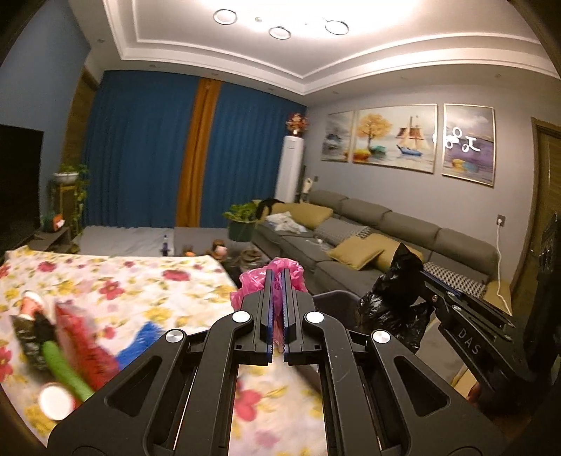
Would you say the surface at [304, 328] is behind the surface at [343, 175], depth-wise, from the camera's view?
no
How do the surface at [171, 336] and the surface at [114, 116] compare, which is closer to the camera?
the surface at [171, 336]
Looking at this photo, what's the depth of the surface at [278, 148] (m)?
3.56 meters
Work out whether the surface at [414, 297] or the surface at [408, 101] is the more distant one.
the surface at [408, 101]
What distance is there between the surface at [171, 336] and the surface at [304, 328] (m)?
0.05 meters
Report the point-to-point distance between the surface at [414, 297] and the surface at [278, 148]. In m, please.
3.68 meters
How far is it from the surface at [408, 101] over to the surface at [114, 116] (m)?
3.95 meters
